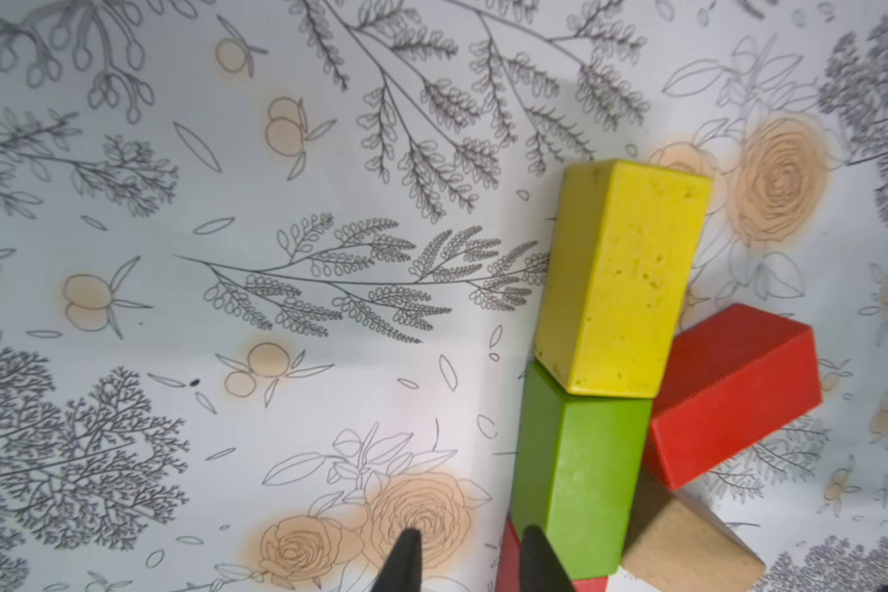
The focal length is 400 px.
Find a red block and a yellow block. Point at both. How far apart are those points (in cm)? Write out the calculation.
Red block: at (740, 381), depth: about 12.6 cm
Yellow block: at (632, 210), depth: about 10.2 cm
Difference in the image plane: about 6.2 cm
Depth difference = 12.6 - 10.2 = 2.4 cm
Total distance = sqrt(difference in the image plane^2 + depth difference^2) = sqrt(6.2^2 + 2.4^2) = 6.6 cm
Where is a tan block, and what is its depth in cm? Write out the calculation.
Position in the image: (684, 553)
Edges: (660, 590), (709, 510)
Span in pixels = sqrt((709 - 660)^2 + (590 - 510)^2) = 94 px
Actual span: about 3.2 cm
Distance from the camera = focal length * actual span / span in pixels = 400 * 3.2 / 94 = 13.6 cm
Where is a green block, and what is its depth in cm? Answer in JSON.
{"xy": [580, 435], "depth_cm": 11.8}
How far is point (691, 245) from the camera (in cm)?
10.8
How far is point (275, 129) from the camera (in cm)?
10.8
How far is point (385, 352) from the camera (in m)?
0.130
